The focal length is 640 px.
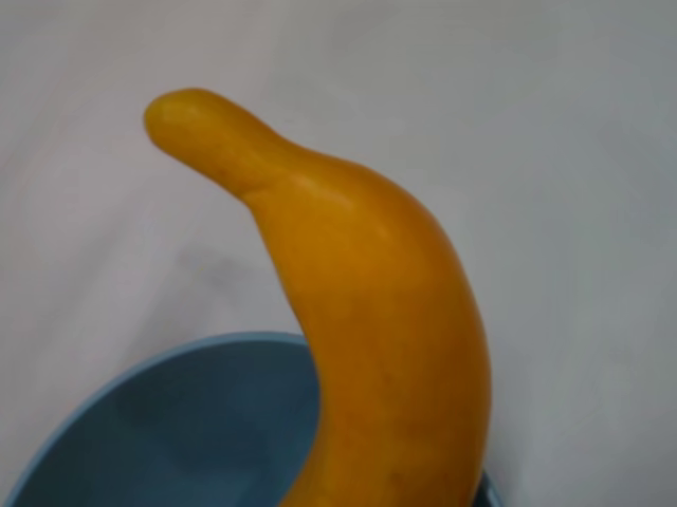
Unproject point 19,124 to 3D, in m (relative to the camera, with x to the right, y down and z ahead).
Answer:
(-0.170, -0.068, 0.338)

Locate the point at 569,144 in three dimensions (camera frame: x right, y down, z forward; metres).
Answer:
(0.093, -0.046, 0.268)

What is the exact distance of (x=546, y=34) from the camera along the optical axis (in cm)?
29.2

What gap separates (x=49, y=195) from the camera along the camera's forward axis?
0.313 m

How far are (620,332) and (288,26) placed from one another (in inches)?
8.42

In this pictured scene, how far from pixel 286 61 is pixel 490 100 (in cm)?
10.3

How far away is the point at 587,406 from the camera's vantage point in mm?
227

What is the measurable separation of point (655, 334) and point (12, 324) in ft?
0.868

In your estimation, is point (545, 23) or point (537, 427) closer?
point (537, 427)

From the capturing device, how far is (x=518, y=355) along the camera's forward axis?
0.239m

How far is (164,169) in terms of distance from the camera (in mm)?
306

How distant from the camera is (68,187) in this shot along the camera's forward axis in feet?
1.025

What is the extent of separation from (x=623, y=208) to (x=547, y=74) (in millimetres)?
72

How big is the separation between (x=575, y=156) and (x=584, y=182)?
1.2 cm

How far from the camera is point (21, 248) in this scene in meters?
0.303

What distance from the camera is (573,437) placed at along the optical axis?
22.4 centimetres

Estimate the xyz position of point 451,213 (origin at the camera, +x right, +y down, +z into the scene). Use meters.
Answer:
(0.044, -0.017, 0.267)

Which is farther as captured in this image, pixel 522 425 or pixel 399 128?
pixel 399 128

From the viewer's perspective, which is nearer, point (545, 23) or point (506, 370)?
point (506, 370)

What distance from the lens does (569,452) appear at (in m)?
0.223

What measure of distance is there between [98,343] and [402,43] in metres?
0.194
